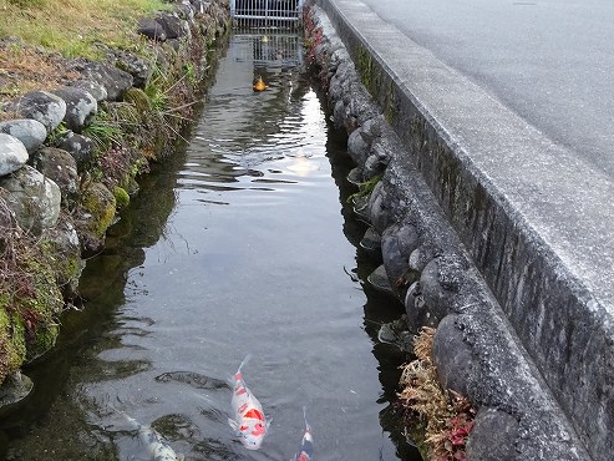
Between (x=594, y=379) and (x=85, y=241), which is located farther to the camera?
(x=85, y=241)

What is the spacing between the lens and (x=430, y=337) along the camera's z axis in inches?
141

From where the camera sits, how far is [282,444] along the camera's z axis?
144 inches

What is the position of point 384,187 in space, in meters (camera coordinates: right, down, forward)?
(0.58, -0.32, 5.36)

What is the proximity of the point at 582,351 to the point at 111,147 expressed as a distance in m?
5.00

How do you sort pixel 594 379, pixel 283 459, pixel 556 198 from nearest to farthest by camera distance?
1. pixel 594 379
2. pixel 556 198
3. pixel 283 459

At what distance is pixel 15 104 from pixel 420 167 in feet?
9.36

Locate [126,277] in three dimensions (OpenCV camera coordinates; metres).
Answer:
(-1.41, 0.37, 5.43)

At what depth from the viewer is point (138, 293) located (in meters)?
5.18

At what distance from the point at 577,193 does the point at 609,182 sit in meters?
0.35

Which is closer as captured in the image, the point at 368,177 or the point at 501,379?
the point at 501,379

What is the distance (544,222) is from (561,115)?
2.44 m

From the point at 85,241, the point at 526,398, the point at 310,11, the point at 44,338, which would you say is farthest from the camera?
the point at 310,11

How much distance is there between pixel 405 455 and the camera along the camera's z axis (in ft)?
11.8

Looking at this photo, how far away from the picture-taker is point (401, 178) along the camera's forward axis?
16.3ft

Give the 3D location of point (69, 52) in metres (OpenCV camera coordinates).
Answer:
(-2.27, -1.69, 6.73)

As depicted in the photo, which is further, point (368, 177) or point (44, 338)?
point (368, 177)

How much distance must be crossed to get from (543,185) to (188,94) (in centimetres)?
741

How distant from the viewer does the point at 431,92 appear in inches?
205

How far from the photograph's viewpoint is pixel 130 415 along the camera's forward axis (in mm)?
3825

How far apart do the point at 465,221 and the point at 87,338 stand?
8.36ft

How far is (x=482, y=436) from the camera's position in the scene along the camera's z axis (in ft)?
8.44

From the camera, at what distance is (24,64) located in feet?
19.6
